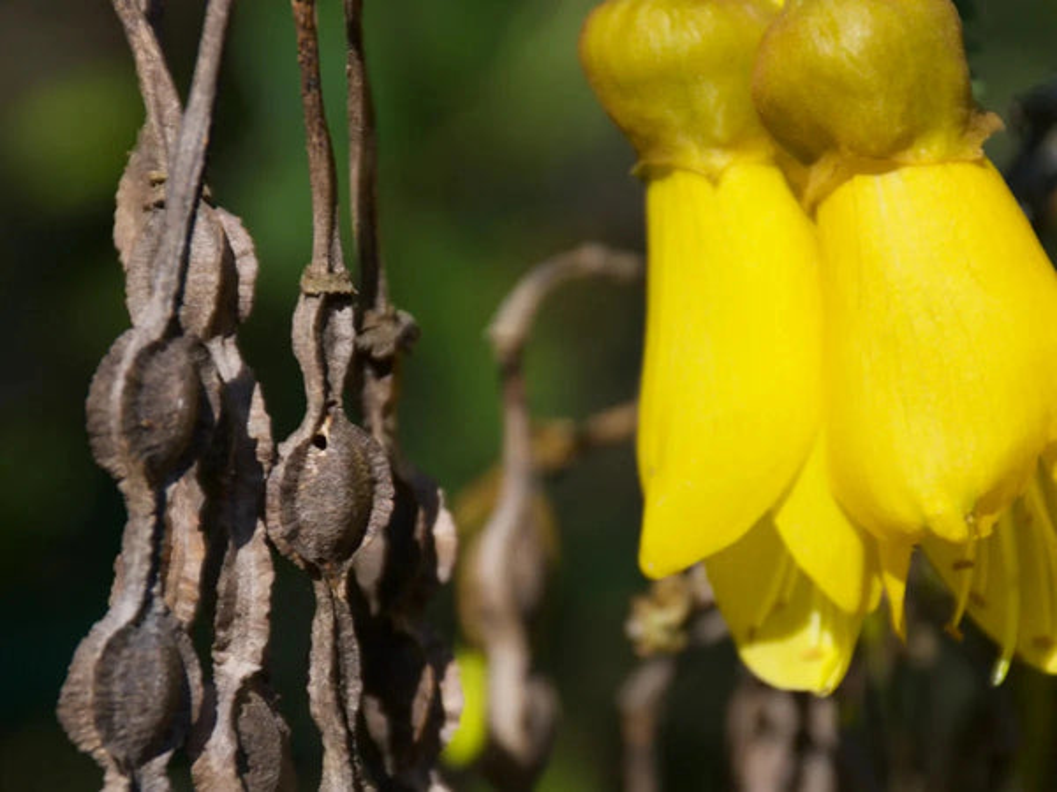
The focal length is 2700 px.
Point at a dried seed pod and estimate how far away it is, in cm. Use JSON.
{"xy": [140, 694], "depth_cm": 17.5}
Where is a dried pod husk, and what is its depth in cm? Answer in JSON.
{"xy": [332, 493], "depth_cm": 18.6}
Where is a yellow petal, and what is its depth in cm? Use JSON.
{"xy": [723, 358], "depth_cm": 20.5}
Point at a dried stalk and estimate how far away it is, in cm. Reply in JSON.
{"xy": [518, 535], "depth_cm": 26.1}
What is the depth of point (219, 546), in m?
0.187
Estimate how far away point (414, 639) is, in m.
0.204
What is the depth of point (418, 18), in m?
0.348
